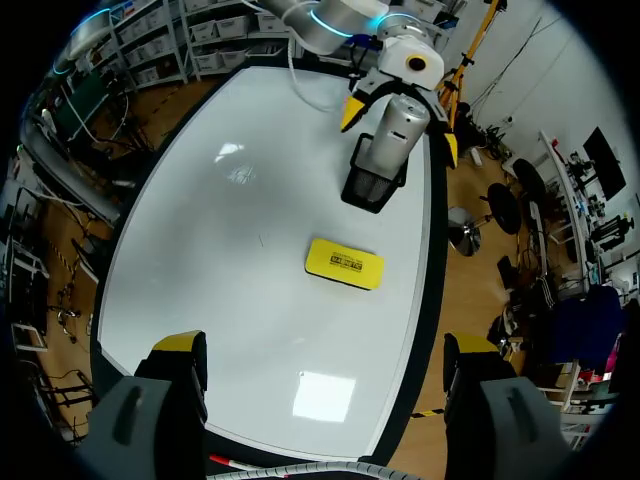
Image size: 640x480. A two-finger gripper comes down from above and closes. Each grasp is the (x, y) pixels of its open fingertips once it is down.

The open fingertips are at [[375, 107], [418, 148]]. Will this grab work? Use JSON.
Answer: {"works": true}

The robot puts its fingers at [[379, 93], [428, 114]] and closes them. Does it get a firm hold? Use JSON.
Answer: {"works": false, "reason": "misses"}

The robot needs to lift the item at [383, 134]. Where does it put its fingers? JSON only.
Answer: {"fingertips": [[373, 113], [428, 137]]}

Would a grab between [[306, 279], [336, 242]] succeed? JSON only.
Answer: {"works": true}

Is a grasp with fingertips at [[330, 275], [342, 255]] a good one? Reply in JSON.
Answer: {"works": false, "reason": "too_narrow"}

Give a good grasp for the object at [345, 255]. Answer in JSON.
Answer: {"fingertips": [[337, 290], [349, 245]]}

